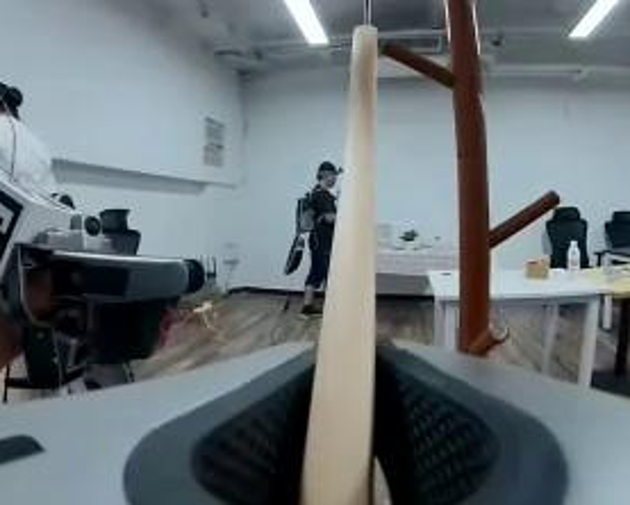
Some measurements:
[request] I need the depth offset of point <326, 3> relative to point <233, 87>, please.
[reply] approximately -1.15 m
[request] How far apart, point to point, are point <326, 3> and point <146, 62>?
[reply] approximately 1.92 m
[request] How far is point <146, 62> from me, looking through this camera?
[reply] approximately 2.67 m
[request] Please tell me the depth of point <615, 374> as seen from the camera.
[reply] approximately 1.73 m
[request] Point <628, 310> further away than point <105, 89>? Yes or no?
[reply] no
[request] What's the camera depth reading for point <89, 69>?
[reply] approximately 2.13 m
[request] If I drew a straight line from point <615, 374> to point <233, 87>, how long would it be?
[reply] approximately 4.84 m
